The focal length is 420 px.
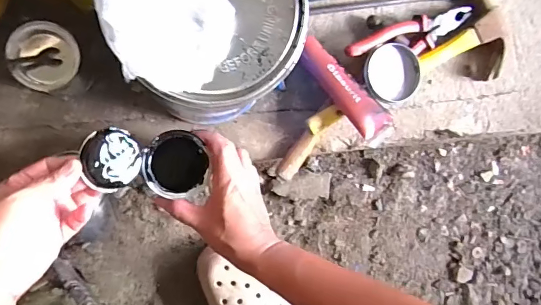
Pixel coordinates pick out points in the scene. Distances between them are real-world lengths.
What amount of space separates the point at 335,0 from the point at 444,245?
0.424 metres

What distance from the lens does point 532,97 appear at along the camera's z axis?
0.627 meters

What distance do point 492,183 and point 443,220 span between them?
10.6 centimetres

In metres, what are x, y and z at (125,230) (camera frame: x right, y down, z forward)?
(-0.207, 0.111, 0.593)

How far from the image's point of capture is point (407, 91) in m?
0.552

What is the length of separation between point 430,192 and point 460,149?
0.275 feet

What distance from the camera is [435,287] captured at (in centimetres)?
68.0

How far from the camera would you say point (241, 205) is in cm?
44.0

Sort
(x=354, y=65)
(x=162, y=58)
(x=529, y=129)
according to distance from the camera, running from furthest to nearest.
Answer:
(x=529, y=129), (x=354, y=65), (x=162, y=58)

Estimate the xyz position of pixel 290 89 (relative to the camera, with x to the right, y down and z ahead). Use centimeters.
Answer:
(2.8, -8.5, 57.0)

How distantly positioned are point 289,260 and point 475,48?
415 mm

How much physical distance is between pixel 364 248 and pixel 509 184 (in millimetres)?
273

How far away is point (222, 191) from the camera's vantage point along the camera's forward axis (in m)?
0.438

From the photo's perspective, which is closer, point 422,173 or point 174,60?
point 174,60

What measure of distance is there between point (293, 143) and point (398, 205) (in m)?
0.215

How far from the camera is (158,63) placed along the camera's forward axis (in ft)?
1.105

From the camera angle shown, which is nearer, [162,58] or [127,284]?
[162,58]

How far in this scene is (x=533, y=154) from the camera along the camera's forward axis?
0.694 metres

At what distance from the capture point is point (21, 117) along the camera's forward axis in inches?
20.44

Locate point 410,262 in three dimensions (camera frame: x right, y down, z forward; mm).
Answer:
(226, 178, 674)

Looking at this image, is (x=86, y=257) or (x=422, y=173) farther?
(x=422, y=173)

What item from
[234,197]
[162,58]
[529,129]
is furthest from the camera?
[529,129]

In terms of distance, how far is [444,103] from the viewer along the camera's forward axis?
0.604m
